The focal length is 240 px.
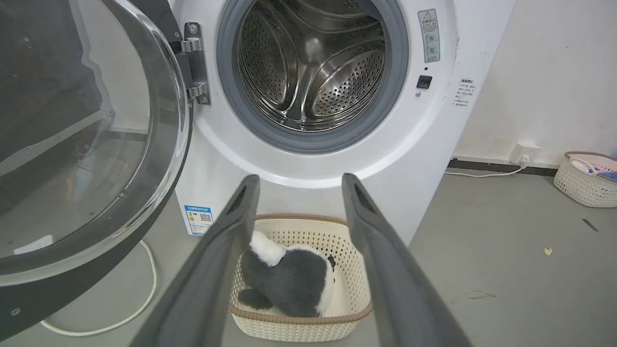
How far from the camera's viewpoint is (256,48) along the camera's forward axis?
444 mm

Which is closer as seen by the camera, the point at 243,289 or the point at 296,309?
the point at 296,309

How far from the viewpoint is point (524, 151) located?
3.193 feet

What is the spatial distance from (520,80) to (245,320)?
47.05 inches

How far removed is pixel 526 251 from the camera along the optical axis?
0.697 meters

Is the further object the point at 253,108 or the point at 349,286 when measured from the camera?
the point at 349,286

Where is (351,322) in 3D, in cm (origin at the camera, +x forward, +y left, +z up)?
(39.3, -7.8, -26.1)

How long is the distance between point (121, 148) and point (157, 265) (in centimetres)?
41.2

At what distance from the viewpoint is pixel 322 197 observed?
1.766 ft

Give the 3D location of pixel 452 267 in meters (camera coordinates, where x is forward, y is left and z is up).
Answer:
(0.644, -0.413, -0.277)

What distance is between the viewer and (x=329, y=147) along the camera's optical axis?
1.603 feet

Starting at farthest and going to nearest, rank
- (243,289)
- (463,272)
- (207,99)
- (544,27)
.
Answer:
(544,27) > (463,272) > (243,289) > (207,99)

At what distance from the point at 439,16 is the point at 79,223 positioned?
584 millimetres

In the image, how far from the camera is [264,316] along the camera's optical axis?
0.369 meters

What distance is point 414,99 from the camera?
0.426 metres

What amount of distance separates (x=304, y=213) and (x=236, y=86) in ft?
1.059

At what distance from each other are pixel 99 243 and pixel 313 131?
1.253 ft

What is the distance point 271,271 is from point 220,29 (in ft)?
1.530

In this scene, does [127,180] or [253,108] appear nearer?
[127,180]

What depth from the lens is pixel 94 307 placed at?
49.9 centimetres

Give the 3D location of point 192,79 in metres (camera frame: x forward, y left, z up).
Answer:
(0.423, 0.206, 0.162)

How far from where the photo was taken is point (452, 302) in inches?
21.78

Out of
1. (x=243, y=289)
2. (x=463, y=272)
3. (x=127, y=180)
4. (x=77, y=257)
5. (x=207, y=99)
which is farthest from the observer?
(x=463, y=272)
